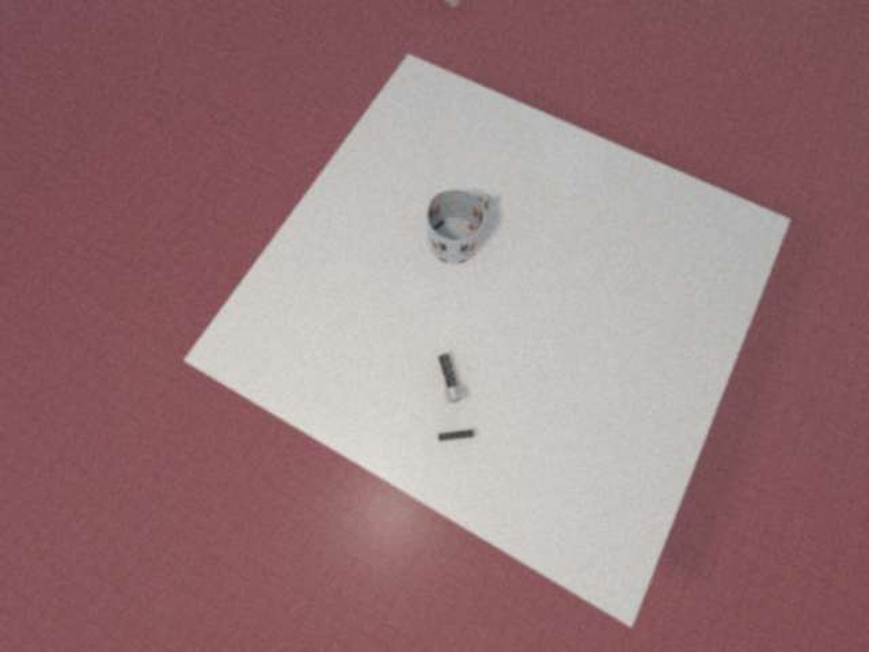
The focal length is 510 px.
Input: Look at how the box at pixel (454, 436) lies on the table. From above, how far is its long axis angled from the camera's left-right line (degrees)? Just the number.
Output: 6
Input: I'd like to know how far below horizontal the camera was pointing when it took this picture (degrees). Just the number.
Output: 72
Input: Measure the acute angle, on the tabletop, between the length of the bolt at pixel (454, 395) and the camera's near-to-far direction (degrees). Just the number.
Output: 14
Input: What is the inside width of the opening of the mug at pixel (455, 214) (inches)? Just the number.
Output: 3.6
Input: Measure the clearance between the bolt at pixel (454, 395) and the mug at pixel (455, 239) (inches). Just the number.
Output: 6.5
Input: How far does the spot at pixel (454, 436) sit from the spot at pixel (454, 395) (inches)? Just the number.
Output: 2.4
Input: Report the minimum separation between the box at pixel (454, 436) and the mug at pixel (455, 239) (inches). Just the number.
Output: 11.2
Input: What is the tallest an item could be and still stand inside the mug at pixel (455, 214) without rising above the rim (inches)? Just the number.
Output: 3.3
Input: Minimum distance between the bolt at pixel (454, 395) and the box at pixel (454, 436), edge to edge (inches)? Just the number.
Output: 1.7
